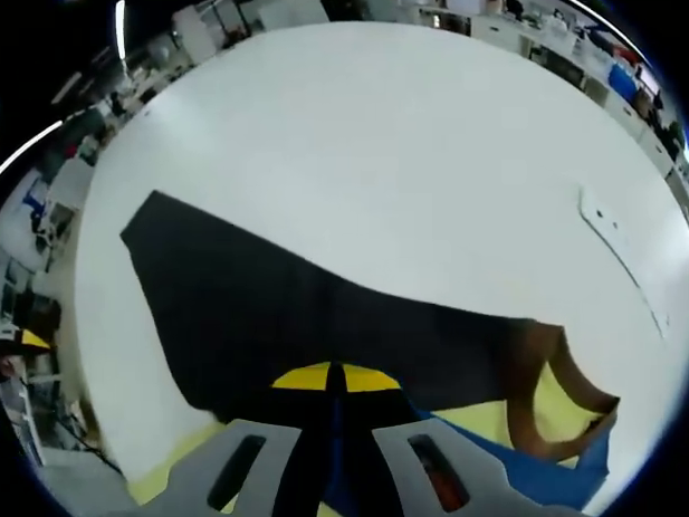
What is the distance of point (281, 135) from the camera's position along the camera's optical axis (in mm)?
238

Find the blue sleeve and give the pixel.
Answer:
(519, 467)

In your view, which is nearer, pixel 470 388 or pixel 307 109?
pixel 470 388

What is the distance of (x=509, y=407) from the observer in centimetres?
9.5

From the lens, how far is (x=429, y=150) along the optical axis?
7.60 inches

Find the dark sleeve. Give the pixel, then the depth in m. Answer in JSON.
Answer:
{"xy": [285, 316], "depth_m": 0.146}

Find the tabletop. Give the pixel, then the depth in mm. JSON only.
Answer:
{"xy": [408, 149], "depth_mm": 197}

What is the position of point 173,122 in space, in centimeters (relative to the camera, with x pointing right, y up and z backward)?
(-40.0, 32.5, -38.1)

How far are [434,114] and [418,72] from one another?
14.6 centimetres

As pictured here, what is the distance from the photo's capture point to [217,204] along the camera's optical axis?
0.680 feet

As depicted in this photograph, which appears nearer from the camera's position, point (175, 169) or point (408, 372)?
point (408, 372)

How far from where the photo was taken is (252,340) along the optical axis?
14.2cm

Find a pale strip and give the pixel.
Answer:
[625,260]

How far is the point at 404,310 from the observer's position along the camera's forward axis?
0.135 m

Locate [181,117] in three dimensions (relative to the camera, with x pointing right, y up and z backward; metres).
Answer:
(-0.372, 0.328, -0.377)

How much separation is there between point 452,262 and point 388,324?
0.197 feet

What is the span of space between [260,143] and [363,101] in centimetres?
13.6

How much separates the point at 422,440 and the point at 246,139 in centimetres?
32.0

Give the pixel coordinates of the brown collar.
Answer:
(542, 394)

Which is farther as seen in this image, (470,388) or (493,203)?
(493,203)

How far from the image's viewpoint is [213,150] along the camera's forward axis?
0.847ft

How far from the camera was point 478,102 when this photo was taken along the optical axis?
224 mm
